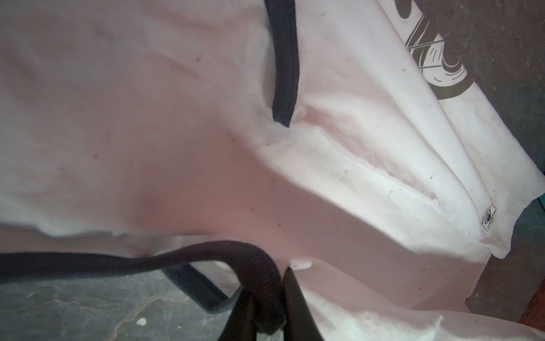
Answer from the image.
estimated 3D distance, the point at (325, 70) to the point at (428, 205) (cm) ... 19.4
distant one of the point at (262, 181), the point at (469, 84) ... point at (469, 84)
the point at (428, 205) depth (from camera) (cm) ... 22.1
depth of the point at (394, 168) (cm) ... 18.9
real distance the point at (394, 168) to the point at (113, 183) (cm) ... 23.0
